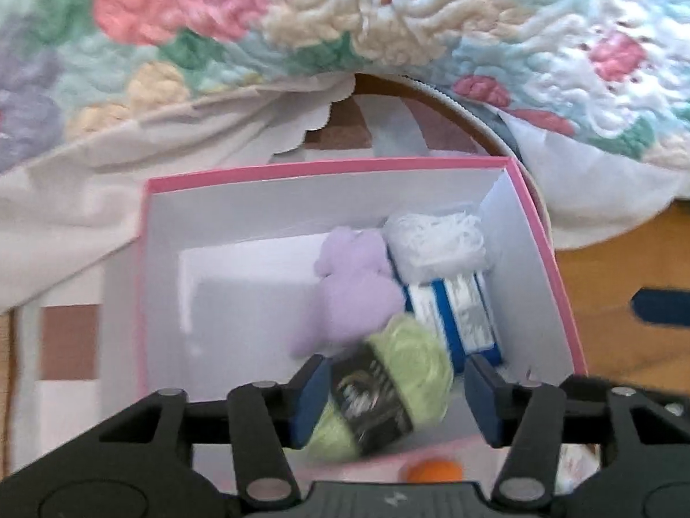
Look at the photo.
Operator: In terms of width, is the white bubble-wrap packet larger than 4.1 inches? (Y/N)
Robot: N
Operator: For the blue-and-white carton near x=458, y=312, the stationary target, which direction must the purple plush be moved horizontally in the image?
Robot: Right
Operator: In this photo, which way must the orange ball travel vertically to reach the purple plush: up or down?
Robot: Up
